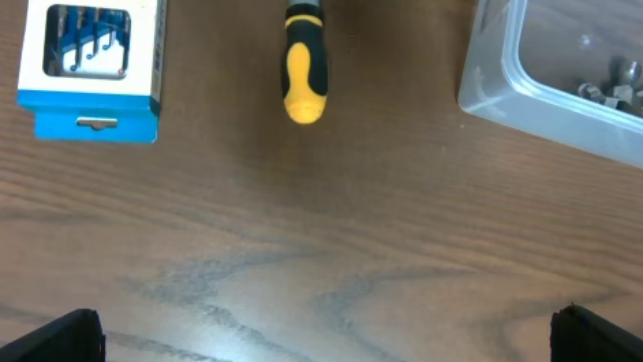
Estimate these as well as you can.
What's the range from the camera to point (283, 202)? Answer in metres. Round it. 0.29 m
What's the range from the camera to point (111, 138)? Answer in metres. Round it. 0.29 m
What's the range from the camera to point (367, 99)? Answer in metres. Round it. 0.30 m
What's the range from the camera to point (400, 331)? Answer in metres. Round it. 0.30 m
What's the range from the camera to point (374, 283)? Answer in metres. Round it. 0.30 m
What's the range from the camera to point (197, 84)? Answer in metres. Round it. 0.29 m
